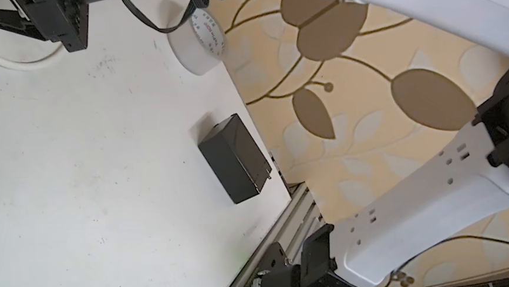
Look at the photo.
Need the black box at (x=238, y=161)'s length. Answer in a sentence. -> The span of the black box at (x=238, y=161) along its longest direction is 10.6 cm.
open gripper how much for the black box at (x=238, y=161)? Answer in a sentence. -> From the image, the width of the black box at (x=238, y=161) is estimated at 7.5 cm.
